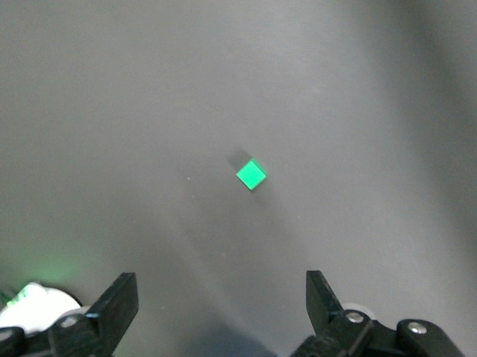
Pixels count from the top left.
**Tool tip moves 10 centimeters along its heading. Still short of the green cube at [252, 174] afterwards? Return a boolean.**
true

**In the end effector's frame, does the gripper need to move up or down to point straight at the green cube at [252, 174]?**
up

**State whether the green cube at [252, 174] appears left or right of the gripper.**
right

